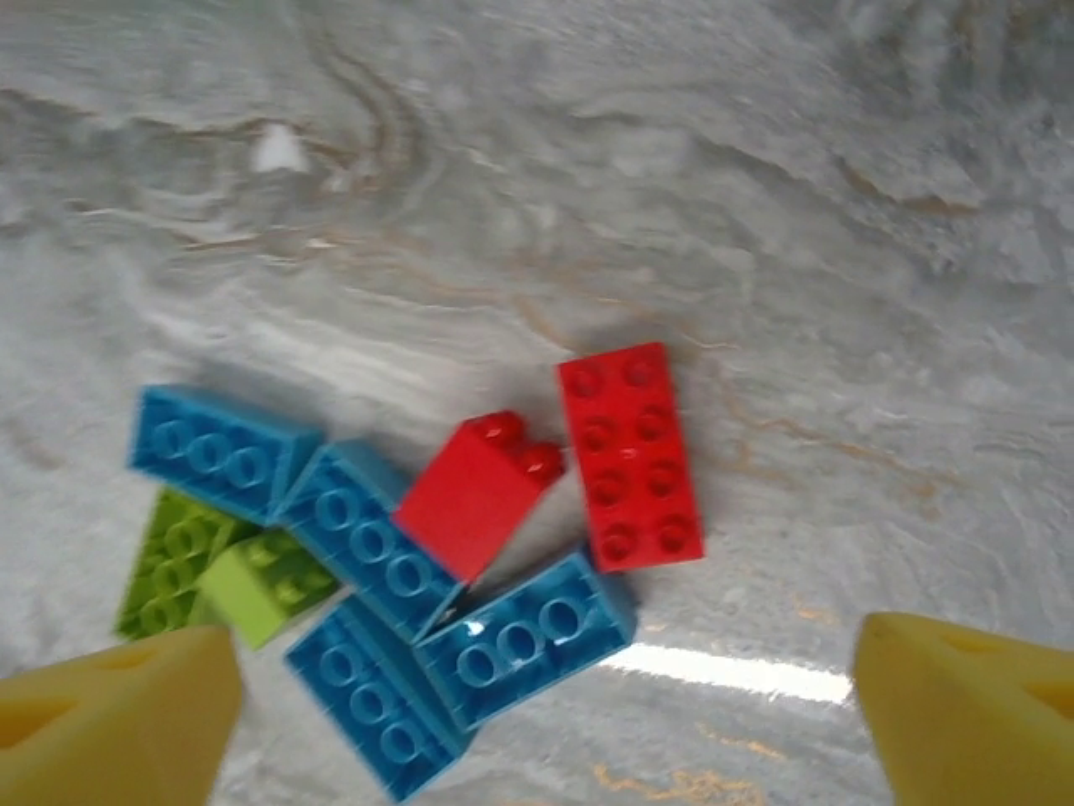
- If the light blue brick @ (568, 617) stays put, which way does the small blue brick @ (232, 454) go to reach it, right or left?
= right
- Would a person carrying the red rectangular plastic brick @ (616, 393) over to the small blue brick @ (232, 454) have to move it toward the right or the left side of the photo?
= left
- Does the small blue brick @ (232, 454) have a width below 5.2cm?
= Yes
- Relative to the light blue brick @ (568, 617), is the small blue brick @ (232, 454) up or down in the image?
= up
